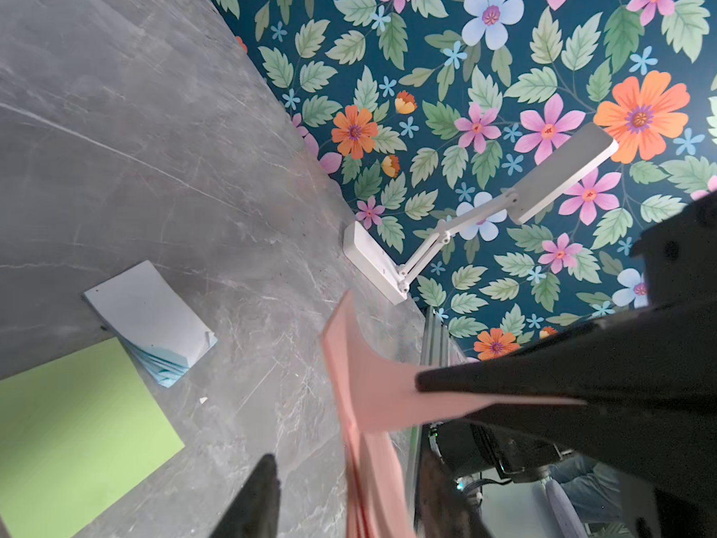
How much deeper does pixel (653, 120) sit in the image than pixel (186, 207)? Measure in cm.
22.8 cm.
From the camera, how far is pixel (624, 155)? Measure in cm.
57.2 cm.
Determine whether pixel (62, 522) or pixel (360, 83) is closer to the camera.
Pixel (62, 522).
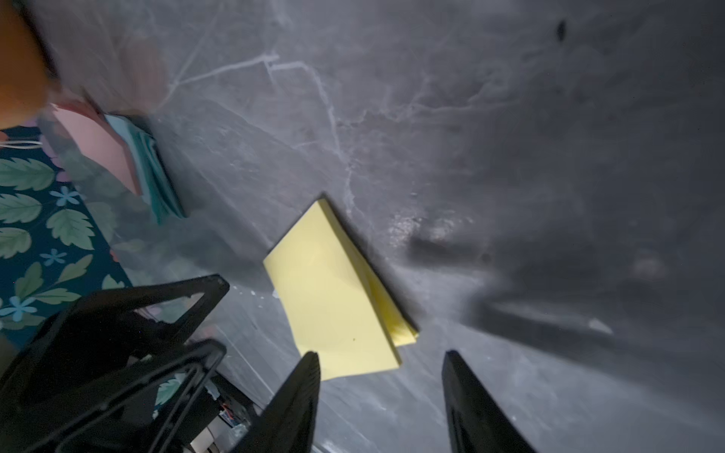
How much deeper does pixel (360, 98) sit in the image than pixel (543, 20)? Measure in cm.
3.2 cm.
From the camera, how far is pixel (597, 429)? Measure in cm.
9.3 cm.
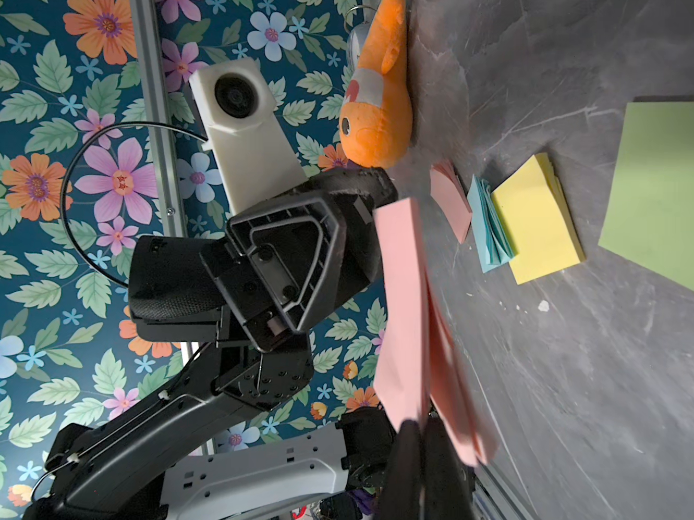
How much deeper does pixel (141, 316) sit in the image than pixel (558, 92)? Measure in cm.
3.7 cm.
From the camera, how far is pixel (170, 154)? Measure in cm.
68.1 cm.
